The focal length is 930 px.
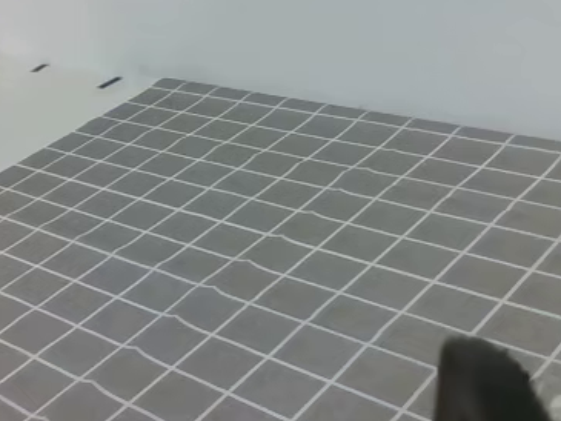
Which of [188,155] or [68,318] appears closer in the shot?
[68,318]

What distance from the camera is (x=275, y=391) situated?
542 millimetres

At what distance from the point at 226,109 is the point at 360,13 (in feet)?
0.567

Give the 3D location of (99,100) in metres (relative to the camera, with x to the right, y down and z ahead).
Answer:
(-0.196, -0.119, 1.000)

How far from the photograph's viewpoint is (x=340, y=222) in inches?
27.70

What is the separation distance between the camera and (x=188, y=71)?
1.001 m

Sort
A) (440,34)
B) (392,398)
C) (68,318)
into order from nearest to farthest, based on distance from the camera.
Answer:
(392,398)
(68,318)
(440,34)

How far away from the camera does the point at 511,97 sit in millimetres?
777

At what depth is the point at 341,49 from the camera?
2.815 ft

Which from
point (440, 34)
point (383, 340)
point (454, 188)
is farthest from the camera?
point (440, 34)

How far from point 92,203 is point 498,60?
352 mm

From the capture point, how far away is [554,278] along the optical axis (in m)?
0.606

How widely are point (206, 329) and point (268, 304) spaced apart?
4.5 centimetres

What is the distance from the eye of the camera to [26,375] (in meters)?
0.584

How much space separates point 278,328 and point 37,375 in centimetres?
15.6

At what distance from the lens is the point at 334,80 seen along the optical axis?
0.881m

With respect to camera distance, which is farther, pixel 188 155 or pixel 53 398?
pixel 188 155

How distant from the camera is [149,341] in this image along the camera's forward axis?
0.601 metres

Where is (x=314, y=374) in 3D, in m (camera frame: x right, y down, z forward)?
(0.020, 0.096, 0.552)

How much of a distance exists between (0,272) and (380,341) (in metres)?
0.306

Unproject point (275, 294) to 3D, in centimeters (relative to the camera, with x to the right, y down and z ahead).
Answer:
(-0.3, 5.6, 62.9)

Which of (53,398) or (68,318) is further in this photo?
(68,318)

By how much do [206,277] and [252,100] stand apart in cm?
31.7
